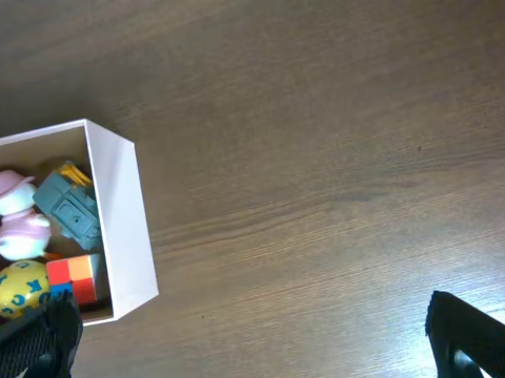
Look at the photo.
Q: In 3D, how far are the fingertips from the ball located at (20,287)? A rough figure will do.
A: 14 in
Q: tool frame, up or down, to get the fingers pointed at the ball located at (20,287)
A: down
